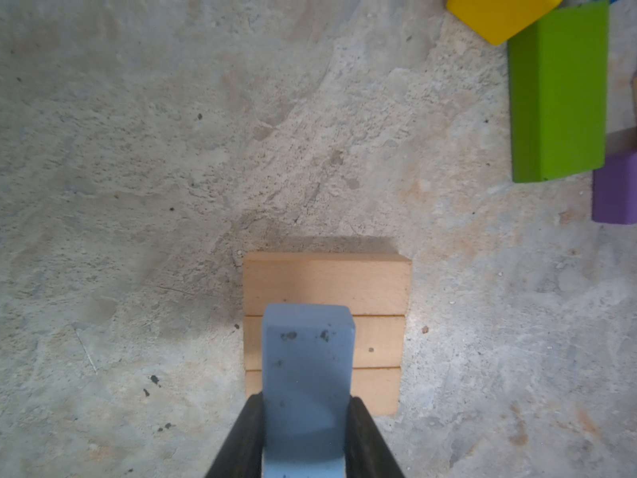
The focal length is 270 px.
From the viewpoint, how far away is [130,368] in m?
0.124

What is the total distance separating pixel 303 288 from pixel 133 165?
8.9 cm

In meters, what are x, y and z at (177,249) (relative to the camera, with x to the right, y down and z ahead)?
(-0.066, 0.005, 0.120)

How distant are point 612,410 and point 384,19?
24.2cm

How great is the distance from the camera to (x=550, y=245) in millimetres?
147

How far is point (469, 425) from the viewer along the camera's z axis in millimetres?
158

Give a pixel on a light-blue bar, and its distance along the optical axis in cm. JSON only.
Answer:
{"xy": [309, 373], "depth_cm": 8.0}

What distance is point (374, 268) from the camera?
0.120 meters

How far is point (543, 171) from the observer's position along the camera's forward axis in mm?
124

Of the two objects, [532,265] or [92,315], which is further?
[532,265]

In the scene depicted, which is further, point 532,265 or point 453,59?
point 532,265

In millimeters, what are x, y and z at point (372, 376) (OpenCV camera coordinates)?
(25, 62, 128)

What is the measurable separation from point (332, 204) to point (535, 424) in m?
0.175

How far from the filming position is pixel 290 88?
118 millimetres

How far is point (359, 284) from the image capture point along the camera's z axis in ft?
0.393

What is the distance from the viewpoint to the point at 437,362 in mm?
148

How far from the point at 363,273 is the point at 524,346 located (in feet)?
0.357

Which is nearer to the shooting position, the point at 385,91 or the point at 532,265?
the point at 385,91
